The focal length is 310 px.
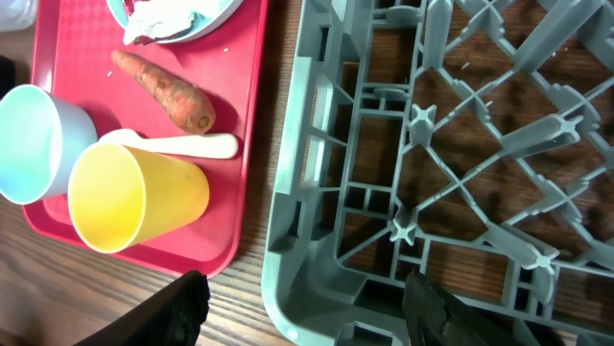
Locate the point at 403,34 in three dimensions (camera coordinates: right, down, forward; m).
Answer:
(0.074, -0.102, 0.229)

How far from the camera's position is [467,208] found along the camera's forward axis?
0.688 ft

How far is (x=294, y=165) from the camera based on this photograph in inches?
5.91

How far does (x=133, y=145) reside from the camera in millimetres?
305

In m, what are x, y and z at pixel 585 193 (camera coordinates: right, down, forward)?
(0.175, 0.013, 0.191)

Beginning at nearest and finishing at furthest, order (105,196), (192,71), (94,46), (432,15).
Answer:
(432,15), (105,196), (192,71), (94,46)

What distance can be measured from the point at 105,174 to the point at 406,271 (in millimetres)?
238

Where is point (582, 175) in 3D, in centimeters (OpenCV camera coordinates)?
(17.2, 0.2, 19.1)

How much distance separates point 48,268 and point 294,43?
385 mm

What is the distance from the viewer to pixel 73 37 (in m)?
0.35

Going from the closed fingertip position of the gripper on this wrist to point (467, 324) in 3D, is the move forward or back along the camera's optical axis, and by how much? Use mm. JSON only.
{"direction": "back", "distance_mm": 33}

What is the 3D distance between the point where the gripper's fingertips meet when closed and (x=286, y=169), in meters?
0.07

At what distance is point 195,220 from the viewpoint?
0.941 ft

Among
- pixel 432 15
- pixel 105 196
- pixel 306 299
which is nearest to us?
pixel 432 15

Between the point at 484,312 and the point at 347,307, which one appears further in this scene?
the point at 484,312

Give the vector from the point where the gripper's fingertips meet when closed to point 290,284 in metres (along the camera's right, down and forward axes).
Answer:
(-0.007, 0.025, 0.071)

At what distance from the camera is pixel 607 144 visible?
0.17 m

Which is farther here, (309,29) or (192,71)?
(192,71)

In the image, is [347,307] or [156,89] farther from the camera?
[156,89]

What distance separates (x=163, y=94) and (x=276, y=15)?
11.8 centimetres

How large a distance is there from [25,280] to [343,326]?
0.43m

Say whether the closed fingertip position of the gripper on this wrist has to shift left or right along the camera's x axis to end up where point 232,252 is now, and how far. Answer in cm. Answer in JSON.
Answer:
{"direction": "left", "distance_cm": 5.9}

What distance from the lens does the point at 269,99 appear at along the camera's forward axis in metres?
0.27

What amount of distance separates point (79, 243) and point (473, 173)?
0.38m

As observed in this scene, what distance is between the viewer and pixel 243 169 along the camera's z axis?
25.5cm

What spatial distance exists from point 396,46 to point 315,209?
13.7 centimetres

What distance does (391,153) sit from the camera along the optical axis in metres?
0.23
